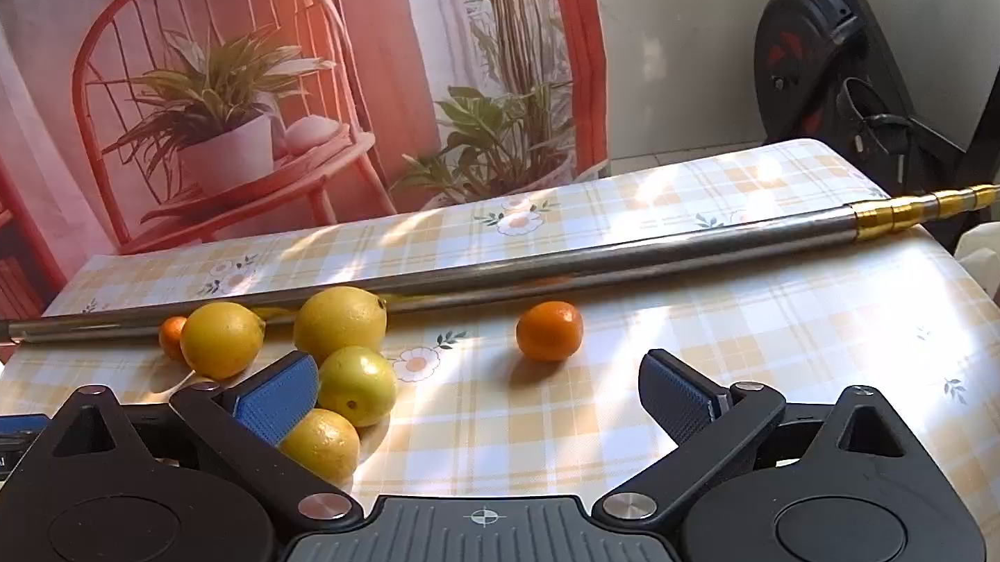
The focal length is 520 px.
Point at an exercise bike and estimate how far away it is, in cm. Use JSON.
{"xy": [850, 39], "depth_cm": 75.2}
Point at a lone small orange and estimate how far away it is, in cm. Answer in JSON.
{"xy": [548, 330], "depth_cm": 29.1}
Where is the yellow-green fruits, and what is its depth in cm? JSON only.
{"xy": [355, 384], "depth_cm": 27.0}
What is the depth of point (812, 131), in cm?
96.5
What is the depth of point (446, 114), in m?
0.843
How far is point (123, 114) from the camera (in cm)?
55.6
